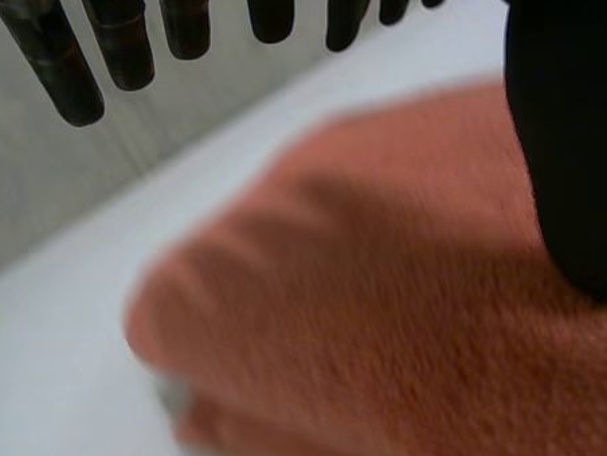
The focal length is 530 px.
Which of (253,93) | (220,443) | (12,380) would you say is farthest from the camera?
(253,93)

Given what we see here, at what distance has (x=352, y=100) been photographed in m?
0.507

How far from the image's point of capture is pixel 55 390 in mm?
283

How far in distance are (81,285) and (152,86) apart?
310 mm

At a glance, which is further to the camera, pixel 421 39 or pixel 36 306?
pixel 421 39

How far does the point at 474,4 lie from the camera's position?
61.4 cm

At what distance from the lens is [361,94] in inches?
19.81

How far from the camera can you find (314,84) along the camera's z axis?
25.70 inches

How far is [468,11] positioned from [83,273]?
0.494m

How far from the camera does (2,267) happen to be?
1.915 feet

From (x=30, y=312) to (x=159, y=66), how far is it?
34.4 cm

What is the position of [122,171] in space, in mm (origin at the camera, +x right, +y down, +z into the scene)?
(-219, -68, 633)

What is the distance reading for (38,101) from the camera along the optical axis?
0.573m

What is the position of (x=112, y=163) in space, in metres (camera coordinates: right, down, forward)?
(-0.229, -0.077, 0.625)

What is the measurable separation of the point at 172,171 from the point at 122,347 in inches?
13.70

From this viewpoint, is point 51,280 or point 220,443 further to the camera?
point 51,280

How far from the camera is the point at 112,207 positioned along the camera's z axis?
0.605 metres
